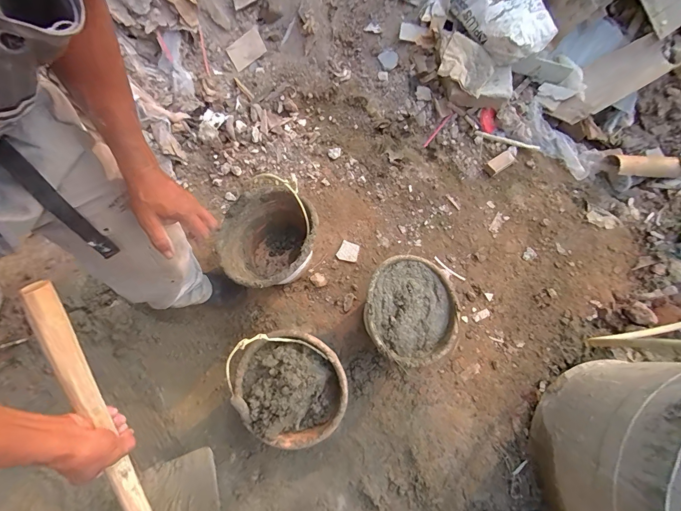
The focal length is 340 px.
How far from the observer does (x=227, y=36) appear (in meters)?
1.27

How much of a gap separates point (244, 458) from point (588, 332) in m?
1.13

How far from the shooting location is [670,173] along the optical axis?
1.23m

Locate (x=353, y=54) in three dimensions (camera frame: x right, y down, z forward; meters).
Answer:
(0.054, -0.798, 1.345)

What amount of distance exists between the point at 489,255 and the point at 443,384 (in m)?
0.48

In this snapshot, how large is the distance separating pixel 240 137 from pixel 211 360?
75.1 centimetres

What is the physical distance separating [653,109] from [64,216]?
1.90 m

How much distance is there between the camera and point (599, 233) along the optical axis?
3.966ft

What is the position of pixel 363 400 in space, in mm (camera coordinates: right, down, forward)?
(68, 419, 987)

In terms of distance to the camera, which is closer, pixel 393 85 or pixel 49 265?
pixel 49 265

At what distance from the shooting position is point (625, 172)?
48.85 inches

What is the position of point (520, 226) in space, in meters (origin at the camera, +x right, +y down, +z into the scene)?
(0.662, -0.108, 1.233)

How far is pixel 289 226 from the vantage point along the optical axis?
107.7 centimetres

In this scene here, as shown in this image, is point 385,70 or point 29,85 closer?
point 29,85

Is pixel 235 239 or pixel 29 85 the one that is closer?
pixel 29 85

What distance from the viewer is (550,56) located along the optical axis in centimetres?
129.4

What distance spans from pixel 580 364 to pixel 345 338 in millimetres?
708

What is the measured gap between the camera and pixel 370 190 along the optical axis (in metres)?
1.22

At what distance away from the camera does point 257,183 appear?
3.820ft

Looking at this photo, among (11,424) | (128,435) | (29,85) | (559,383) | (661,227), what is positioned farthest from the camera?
(661,227)

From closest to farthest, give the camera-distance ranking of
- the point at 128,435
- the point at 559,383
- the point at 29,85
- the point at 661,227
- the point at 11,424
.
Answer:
the point at 29,85 → the point at 11,424 → the point at 128,435 → the point at 559,383 → the point at 661,227

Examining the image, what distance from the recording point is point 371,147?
4.163 feet

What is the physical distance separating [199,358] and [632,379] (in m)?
1.13
